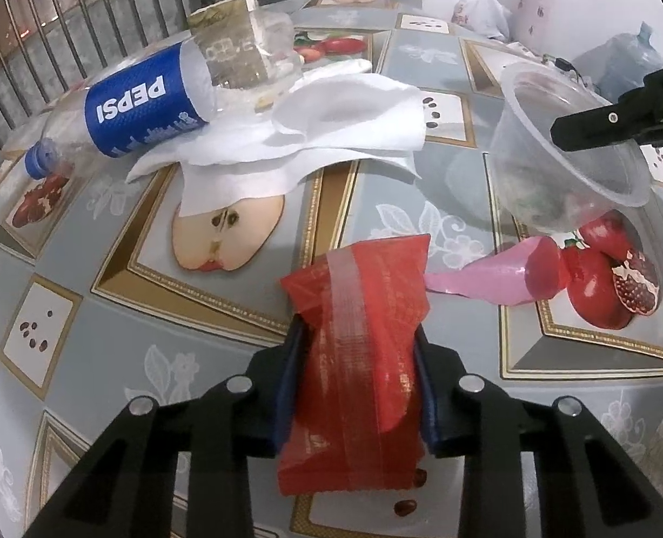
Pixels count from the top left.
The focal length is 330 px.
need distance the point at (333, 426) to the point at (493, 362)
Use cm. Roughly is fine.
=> 7 cm
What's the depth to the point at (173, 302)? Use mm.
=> 149 mm
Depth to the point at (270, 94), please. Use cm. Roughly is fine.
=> 22 cm
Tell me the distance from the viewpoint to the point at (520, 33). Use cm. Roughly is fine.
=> 105 cm
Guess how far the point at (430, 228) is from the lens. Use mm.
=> 156 mm
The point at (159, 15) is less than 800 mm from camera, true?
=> No
